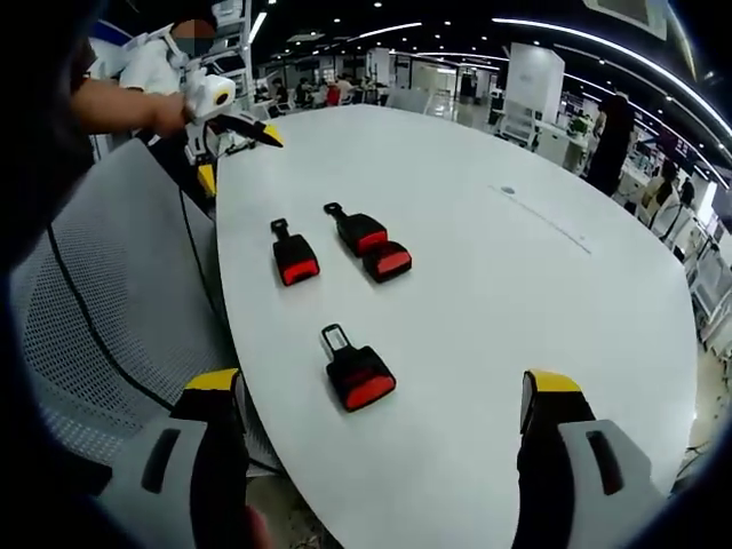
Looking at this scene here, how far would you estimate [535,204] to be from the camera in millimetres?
528

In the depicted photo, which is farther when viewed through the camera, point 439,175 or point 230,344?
point 439,175

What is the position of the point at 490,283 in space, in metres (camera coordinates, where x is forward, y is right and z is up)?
(0.317, 0.163, -0.012)

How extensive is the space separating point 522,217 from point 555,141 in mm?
2845

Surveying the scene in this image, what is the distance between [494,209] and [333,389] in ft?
1.568

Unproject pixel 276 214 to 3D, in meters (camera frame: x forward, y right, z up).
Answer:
(0.429, -0.189, 0.115)

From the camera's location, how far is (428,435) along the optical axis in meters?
0.179

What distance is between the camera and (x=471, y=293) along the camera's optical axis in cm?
30.3

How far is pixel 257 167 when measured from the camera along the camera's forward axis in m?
0.636

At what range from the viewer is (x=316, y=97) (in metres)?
3.516

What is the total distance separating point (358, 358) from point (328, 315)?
0.077 m

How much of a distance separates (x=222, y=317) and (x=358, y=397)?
0.710 feet

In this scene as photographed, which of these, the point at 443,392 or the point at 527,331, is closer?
the point at 443,392

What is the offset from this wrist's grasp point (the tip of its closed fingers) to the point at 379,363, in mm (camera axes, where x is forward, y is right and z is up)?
(83, 0, -18)

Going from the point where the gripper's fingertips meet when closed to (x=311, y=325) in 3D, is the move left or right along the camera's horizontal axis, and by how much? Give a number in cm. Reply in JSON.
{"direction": "left", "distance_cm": 7.5}

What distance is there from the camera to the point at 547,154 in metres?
2.175

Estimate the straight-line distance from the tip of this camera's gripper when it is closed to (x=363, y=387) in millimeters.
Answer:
77

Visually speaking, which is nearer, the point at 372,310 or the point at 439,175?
the point at 372,310

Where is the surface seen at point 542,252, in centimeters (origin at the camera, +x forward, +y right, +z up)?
(37.9, 31.8, 4.2)

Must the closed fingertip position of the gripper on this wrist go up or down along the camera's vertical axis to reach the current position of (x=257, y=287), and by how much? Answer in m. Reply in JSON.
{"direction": "up", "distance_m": 0.044}

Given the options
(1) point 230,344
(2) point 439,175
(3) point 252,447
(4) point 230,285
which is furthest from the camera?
(2) point 439,175

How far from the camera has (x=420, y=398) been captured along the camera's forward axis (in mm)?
206

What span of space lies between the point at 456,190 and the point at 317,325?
453 millimetres

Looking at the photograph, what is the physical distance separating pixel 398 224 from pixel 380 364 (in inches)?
10.39

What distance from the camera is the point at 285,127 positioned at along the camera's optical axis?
3.558ft

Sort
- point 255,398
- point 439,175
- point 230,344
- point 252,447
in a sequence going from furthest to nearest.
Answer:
point 439,175 > point 230,344 > point 255,398 > point 252,447

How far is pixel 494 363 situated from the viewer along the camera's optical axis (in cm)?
23.0
